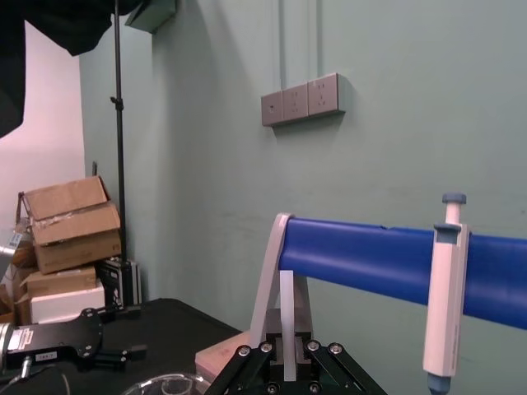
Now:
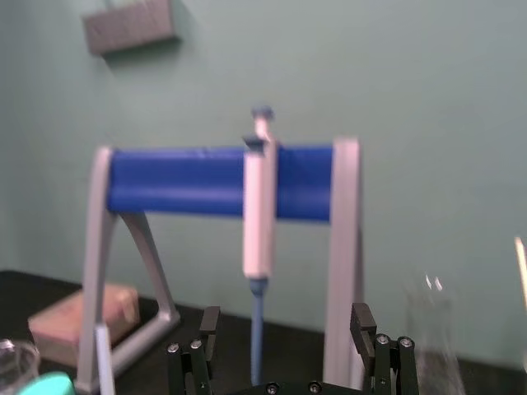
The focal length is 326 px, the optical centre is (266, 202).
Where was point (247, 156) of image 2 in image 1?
[437, 243]
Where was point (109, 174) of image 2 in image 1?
[285, 238]
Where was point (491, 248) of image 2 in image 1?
out of view
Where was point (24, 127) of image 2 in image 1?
[201, 180]
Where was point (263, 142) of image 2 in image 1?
[456, 231]
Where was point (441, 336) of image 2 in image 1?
out of view
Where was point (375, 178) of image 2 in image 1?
out of view
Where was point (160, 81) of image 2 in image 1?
[320, 148]
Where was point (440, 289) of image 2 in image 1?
out of view
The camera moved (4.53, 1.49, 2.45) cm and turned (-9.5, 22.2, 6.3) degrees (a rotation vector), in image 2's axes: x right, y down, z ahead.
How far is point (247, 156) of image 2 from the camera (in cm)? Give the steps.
Match in image 1: (437, 243)
Lens distortion: small
Without the rotation = (437, 243) rotated by (9.5, -22.2, -6.3) degrees = (297, 176)
Shift in x = 297 - 247 = 50 px
Pixels from centre = 297 - 266 = 31 px
Depth = (focal length × move right - pixels from centre × move ahead) / shift = (326 × 4.53 - 31 × 2.45) / 50 = (1476.78 - 75.95) / 50 = 1400.83 / 50 = 28.0 cm
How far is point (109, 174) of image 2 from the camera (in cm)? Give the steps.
Match in image 1: (285, 238)
Lens distortion: small
Without the rotation = (285, 238) rotated by (9.5, -22.2, -6.3) degrees = (156, 189)
Shift in x = 156 - 109 = 47 px
Pixels from centre = 156 - 266 = -110 px
Depth = (focal length × move right - pixels from centre × move ahead) / shift = (326 × 4.53 - (-110) × 2.45) / 47 = (1476.78 - (-269.5)) / 47 = 1746.28 / 47 = 37.2 cm
